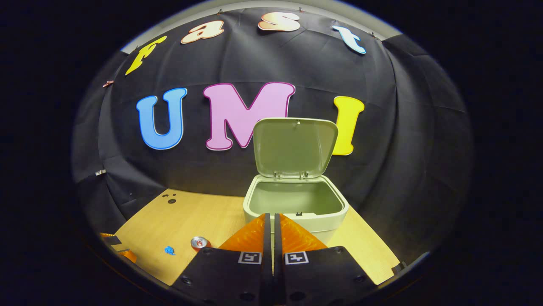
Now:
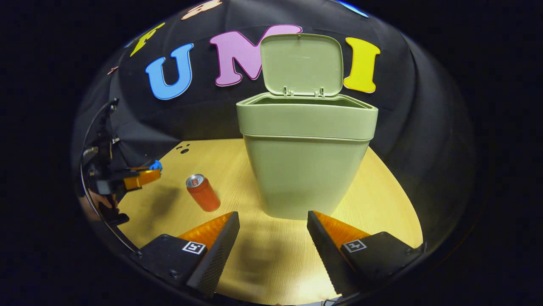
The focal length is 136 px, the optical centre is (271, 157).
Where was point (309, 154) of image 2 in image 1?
hidden
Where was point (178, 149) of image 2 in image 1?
[164, 197]
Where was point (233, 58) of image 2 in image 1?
[225, 121]
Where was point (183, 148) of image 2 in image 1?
[170, 197]
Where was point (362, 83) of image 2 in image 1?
[342, 147]
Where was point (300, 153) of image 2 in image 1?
hidden
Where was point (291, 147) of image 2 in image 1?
hidden
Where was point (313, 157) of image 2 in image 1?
hidden
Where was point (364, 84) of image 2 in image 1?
[343, 147]
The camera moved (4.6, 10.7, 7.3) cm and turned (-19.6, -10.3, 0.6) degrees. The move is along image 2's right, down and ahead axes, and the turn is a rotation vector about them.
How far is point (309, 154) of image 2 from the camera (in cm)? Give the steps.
Same point in image 1: hidden, so can't triangulate
Depth ≈ 17.8 cm
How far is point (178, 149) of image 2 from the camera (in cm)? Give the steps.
Same point in image 1: (164, 197)
Lens distortion: too large to triangulate
Depth ≈ 71.6 cm
